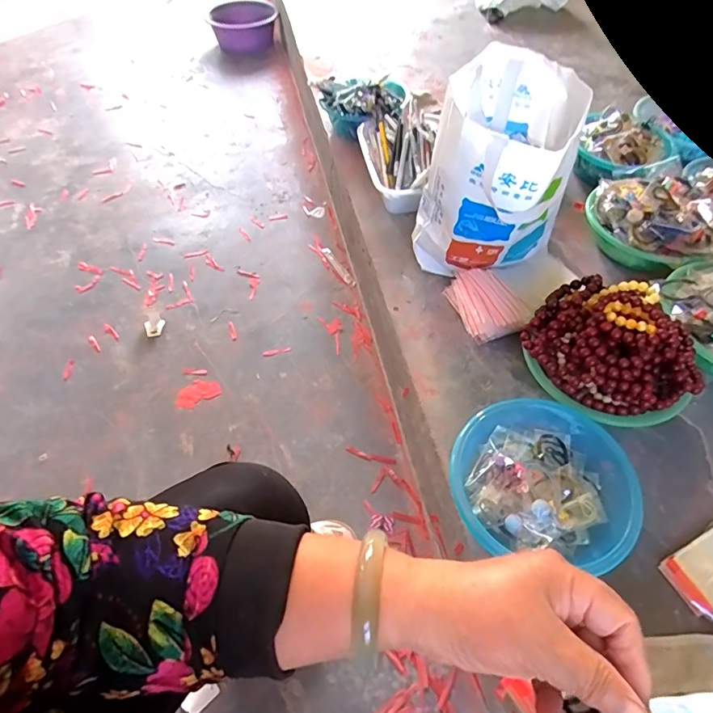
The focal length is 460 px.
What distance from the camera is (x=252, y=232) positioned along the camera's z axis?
1.23m

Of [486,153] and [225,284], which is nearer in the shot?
[486,153]

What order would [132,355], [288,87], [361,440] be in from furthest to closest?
[288,87] → [132,355] → [361,440]

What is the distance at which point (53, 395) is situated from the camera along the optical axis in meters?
0.96

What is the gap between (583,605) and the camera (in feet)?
0.77

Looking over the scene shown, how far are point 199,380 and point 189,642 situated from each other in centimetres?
77.0

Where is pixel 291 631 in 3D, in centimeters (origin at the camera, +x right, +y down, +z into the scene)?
(-3.5, 14.7, 24.6)

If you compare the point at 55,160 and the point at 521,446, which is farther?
the point at 55,160

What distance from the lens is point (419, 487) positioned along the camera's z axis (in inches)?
32.12

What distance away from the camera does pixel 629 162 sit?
0.98 m

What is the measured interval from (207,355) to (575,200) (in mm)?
889

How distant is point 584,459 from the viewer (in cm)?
63.1

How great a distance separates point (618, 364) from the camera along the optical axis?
60.9 cm

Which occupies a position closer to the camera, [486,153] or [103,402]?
[486,153]

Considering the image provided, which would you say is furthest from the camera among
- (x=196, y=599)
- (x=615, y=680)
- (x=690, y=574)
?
(x=690, y=574)

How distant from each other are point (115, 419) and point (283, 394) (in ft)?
1.12

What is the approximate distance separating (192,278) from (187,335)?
6.87 inches

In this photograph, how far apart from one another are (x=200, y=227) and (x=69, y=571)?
112.6 cm

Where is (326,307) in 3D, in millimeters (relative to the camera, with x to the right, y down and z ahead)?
(-69, -114, 1074)

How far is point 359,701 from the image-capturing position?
0.66 meters

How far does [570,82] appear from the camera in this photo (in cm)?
67.0

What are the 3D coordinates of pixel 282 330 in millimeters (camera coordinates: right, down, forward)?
(-168, -60, 1044)

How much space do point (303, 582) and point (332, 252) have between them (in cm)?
101.1
